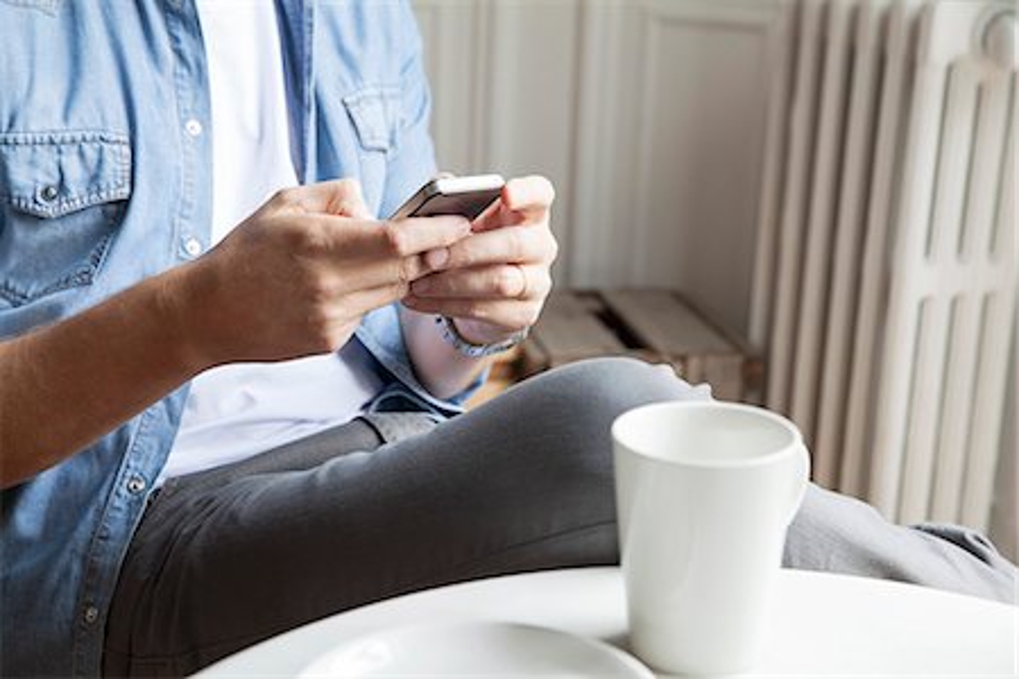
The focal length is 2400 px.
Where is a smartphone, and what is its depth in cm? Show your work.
Pixel: (454, 198)
Edge pixels: (390, 218), (503, 184)
Size in pixels = √((503 − 390)² + (218 − 184)²) = 118 px
Real size ≈ 7.7 cm
Depth = focal length × real size / size in pixels = 2400 × 7.7 / 118 = 156.6 cm
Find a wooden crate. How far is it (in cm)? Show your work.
Pixel: (641, 338)
Edge pixels: (540, 322), (759, 361)
Size in pixels = √((759 − 540)² + (361 − 322)²) = 222 px
Real size ≈ 27.8 cm
Depth = focal length × real size / size in pixels = 2400 × 27.8 / 222 = 300.5 cm
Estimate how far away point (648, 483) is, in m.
1.265
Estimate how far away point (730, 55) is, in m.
3.220
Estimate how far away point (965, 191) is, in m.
2.651
